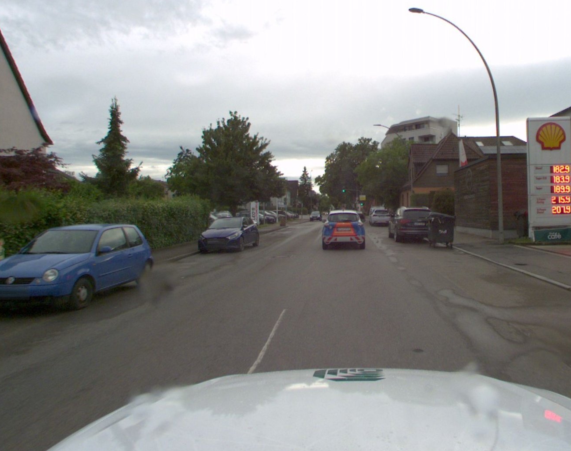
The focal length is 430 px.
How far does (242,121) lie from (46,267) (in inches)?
1079

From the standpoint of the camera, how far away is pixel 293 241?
23.1 metres

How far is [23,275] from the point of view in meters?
7.60

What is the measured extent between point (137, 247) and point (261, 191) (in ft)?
75.7

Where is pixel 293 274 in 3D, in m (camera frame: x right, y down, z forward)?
(0.26, 1.18, 10.60)

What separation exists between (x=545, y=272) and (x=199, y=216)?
17.4 m

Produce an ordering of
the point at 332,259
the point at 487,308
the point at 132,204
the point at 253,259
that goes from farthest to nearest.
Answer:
the point at 132,204
the point at 253,259
the point at 332,259
the point at 487,308

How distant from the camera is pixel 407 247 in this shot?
17.3 meters

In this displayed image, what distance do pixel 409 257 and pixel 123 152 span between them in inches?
533

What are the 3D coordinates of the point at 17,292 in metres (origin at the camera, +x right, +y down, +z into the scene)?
(-4.19, 1.04, 7.51)

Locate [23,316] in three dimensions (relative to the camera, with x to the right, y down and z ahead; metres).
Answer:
(-4.17, 1.45, 7.67)

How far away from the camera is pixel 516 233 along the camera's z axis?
18793 mm

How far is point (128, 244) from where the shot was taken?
9705 mm

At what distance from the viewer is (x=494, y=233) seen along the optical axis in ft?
62.3

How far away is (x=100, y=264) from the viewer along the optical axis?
28.2 ft

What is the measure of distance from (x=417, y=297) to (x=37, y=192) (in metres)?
11.1

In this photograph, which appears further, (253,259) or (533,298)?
(253,259)

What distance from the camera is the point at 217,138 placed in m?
32.1

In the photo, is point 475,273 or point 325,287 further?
point 475,273

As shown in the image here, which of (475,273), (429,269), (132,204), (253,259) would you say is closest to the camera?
(475,273)

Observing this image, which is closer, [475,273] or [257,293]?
[257,293]

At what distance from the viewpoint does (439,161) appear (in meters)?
40.4

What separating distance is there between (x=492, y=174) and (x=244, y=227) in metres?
11.7
